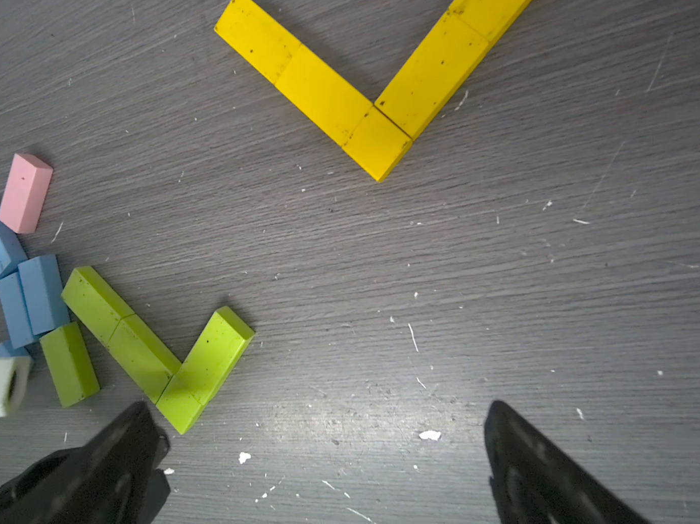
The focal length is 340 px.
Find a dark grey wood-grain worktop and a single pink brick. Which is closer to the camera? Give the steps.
Dark grey wood-grain worktop: pixel (592, 285), depth ≈ 18.0 cm
Single pink brick: pixel (26, 194), depth ≈ 30.0 cm
Compare the depths: 18.0 < 30.0
Closer: dark grey wood-grain worktop
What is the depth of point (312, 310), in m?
0.232
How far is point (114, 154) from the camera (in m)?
0.286
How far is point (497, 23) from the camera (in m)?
0.180
